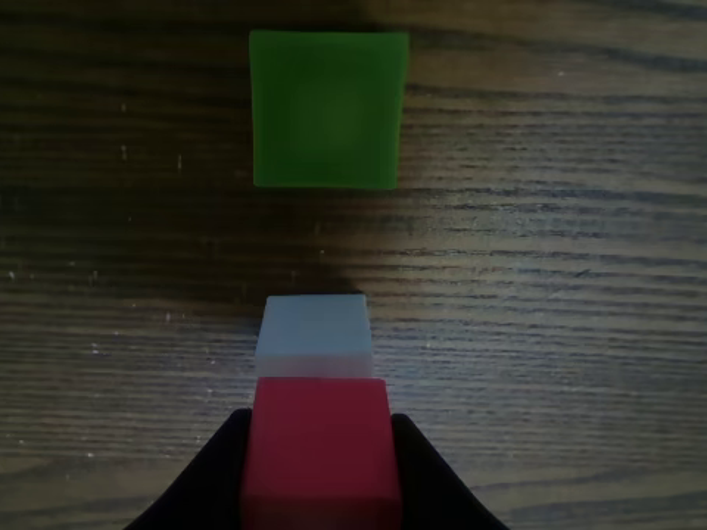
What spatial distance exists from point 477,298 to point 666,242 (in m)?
0.047

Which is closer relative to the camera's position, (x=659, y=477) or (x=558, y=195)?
(x=558, y=195)

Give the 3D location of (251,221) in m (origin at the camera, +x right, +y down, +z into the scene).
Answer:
(-0.025, -0.011, 0.115)

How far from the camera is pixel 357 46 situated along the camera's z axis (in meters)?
0.078

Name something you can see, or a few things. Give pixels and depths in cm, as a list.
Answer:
- green cube [330,108]: 8.1 cm
- red cube [312,470]: 7.6 cm
- white cube [312,337]: 10.6 cm

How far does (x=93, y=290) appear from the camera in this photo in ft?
0.393

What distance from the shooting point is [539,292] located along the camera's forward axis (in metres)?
0.128

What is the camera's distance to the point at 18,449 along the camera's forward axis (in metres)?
0.141

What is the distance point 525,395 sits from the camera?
142 mm

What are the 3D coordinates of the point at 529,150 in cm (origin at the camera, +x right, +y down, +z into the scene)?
(4.0, -2.6, 11.2)

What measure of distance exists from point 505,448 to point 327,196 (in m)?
0.097

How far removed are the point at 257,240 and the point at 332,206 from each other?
0.020 meters

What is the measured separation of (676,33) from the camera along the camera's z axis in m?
0.104

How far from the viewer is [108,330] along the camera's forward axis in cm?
12.5

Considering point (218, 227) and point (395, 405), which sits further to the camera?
point (395, 405)

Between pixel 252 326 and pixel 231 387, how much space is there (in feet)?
0.073

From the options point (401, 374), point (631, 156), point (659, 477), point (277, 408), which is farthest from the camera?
point (659, 477)

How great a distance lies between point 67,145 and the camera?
0.104 meters
